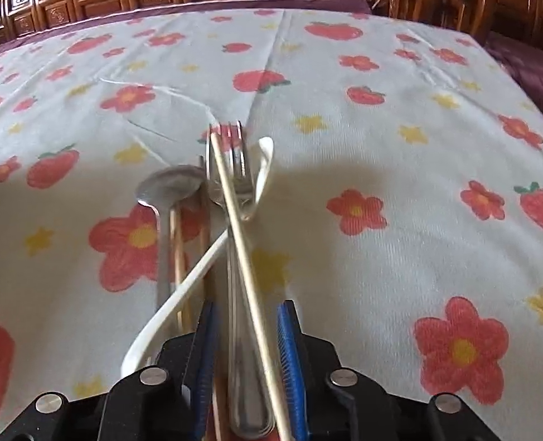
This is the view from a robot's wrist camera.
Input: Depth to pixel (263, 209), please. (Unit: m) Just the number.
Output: 0.199
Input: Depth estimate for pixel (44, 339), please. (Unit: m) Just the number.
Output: 0.142
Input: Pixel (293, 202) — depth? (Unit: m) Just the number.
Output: 0.202
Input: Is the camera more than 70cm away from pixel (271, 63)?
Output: nope
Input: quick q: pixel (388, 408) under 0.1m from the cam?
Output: yep
